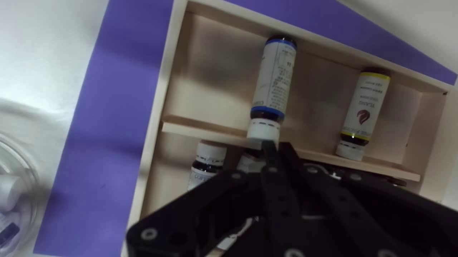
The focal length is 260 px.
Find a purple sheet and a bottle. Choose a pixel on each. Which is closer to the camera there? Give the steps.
Purple sheet: pixel (84, 220), depth ≈ 19.1 cm
Bottle: pixel (373, 83), depth ≈ 21.6 cm
Comparison: 19.1 < 21.6
Closer to the camera: purple sheet
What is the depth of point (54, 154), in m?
0.180
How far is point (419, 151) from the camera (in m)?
0.252
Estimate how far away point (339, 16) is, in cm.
22.7
